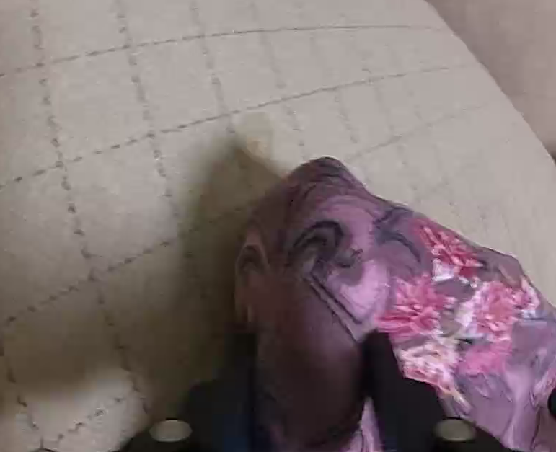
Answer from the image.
### Camera distance of pixel [406, 45]?
0.270m, roughly.

### Give the depth of pixel [379, 200] relative to the camera.
0.124m, roughly.

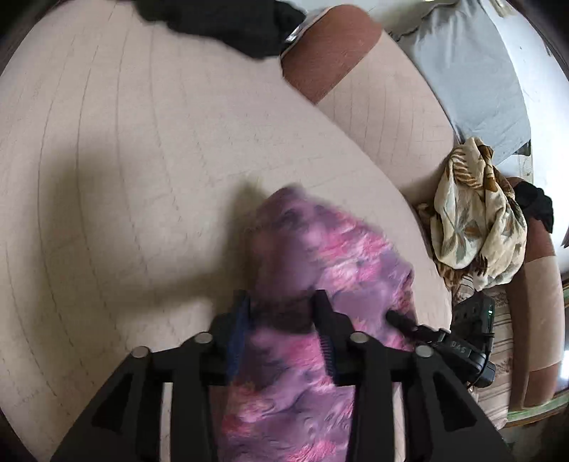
### Camera distance of pixel [418, 185]?
0.448m, roughly.

### Give the depth of pixel [194, 374] relative to the camera.
0.056m, roughly.

